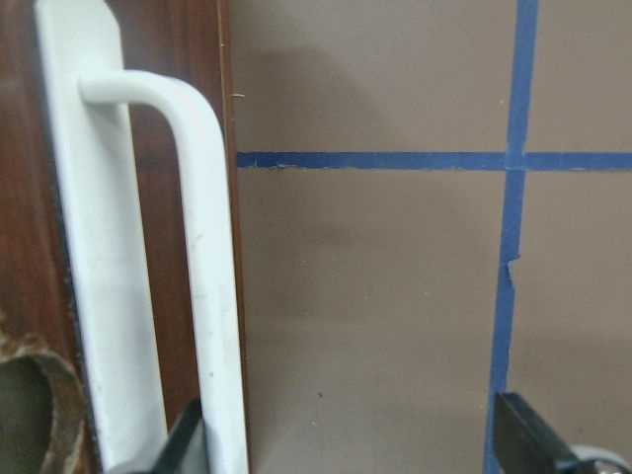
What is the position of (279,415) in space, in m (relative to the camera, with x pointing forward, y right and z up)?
(0.310, -0.028, -0.123)

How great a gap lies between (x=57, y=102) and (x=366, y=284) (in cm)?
19.6

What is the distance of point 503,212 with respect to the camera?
25.2cm

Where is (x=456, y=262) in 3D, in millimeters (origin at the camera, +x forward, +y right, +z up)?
(263, 78, -16)

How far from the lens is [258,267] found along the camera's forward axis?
0.957 ft

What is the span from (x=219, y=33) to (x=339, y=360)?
20.8cm

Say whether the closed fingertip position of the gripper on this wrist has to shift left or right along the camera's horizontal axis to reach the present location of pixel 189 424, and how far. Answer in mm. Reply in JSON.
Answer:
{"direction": "left", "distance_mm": 48}

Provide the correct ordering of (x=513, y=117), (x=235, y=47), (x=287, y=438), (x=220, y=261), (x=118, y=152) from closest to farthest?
(x=220, y=261) < (x=118, y=152) < (x=513, y=117) < (x=235, y=47) < (x=287, y=438)

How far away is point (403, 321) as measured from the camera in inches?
10.93

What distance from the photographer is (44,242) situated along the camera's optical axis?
0.126 metres

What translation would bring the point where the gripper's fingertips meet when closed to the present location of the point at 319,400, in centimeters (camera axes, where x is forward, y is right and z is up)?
(14.2, -1.2, -5.0)

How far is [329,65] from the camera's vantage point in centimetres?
25.7

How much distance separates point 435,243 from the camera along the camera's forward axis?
264 millimetres

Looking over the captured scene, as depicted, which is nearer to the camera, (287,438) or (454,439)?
(454,439)

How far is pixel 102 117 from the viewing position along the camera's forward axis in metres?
0.132

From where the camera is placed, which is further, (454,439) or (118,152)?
(454,439)

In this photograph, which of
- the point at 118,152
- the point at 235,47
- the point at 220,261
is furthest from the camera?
the point at 235,47

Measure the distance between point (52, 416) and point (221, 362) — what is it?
5.7 cm

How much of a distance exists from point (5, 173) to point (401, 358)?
0.758ft

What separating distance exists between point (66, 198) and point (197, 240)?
0.044m

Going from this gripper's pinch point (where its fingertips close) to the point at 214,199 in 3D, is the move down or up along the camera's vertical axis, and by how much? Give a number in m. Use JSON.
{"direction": "up", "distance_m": 0.068}

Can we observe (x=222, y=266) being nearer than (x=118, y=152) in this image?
Yes

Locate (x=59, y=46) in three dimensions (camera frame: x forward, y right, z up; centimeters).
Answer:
(12.3, -7.1, 5.1)

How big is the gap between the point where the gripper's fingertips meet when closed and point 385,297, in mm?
123

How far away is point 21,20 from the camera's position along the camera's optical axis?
11.6 cm

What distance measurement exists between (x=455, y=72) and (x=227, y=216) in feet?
0.586

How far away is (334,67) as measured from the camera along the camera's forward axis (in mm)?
256
